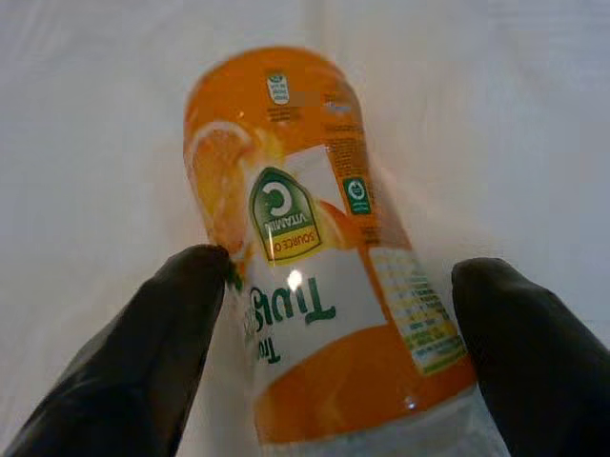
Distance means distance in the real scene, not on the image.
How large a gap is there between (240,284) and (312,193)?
2.7cm

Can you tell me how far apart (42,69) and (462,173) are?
7.48 inches

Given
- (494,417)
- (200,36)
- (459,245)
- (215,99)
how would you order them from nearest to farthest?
1. (494,417)
2. (215,99)
3. (459,245)
4. (200,36)

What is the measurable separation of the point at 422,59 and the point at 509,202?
0.194 feet

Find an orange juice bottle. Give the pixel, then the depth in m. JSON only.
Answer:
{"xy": [319, 239], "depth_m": 0.083}

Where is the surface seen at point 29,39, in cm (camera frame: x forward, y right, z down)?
(18.7, -13.5, -9.1)

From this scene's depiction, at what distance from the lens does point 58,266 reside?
0.460ft

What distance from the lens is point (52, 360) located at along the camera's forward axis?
12.8 centimetres

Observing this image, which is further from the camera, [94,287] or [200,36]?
[200,36]

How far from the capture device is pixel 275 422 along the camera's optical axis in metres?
0.079

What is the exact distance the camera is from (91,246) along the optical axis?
0.140 meters

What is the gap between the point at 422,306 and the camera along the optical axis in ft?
0.261

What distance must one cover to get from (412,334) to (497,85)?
9.6cm

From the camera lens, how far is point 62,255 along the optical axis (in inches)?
5.56

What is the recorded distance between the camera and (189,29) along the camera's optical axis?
0.544 ft

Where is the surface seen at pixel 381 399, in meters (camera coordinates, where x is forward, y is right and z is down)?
(0.073, 0.014, 0.032)

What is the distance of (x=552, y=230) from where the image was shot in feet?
0.367

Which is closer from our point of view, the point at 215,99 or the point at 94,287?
the point at 215,99
